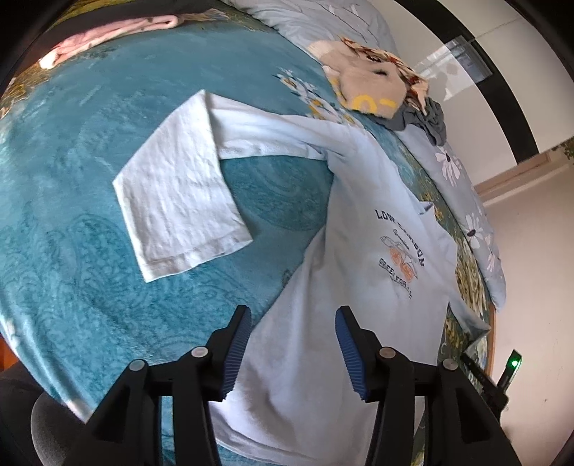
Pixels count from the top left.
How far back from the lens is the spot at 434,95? 41.8 in
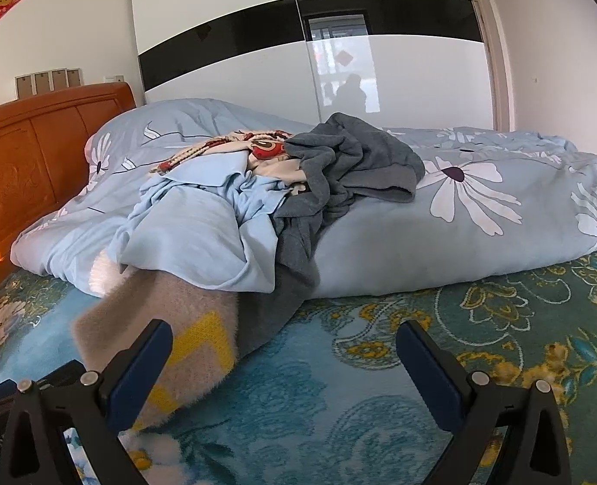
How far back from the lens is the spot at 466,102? 43.0 in
